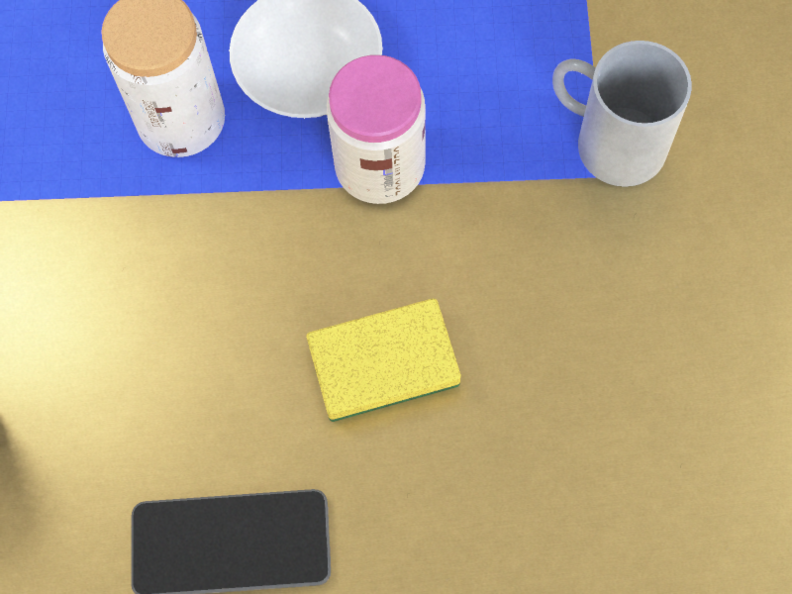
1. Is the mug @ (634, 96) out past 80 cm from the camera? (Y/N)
Y
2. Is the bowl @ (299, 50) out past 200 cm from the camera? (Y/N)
N
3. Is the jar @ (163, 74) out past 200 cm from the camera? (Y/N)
N
